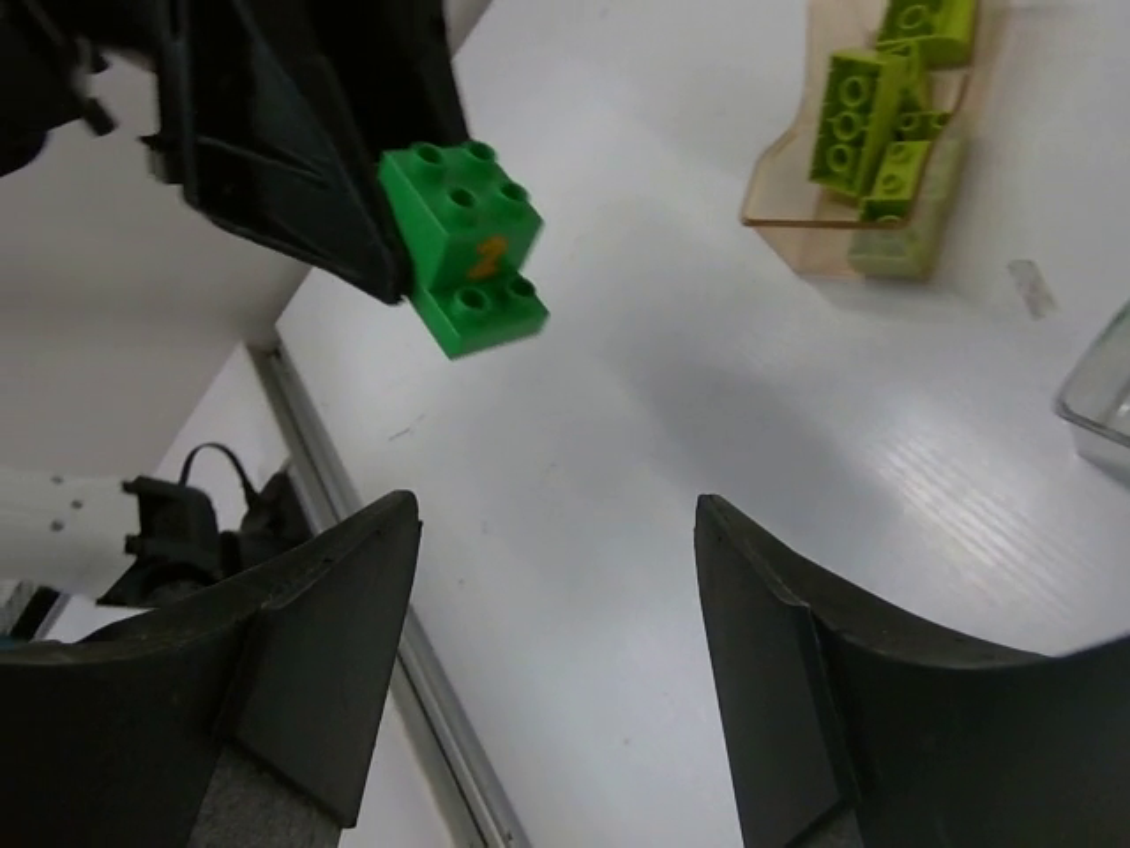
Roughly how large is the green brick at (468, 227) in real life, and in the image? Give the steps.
Real size ≈ 3.5 cm
Edge pixels: (443, 149), (486, 280)
Size in the image = √((486 - 443)² + (280 - 149)²) = 138 px
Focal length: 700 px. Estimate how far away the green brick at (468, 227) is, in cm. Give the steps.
Depth = focal length · real size / size in the image = 700 · 3.5 / 138 = 17.8 cm
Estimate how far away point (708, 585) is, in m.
0.130
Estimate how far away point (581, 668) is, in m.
0.395
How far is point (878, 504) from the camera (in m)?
0.324
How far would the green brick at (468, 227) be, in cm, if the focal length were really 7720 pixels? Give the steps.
Depth = focal length · real size / size in the image = 7720 · 3.5 / 138 = 195.8 cm
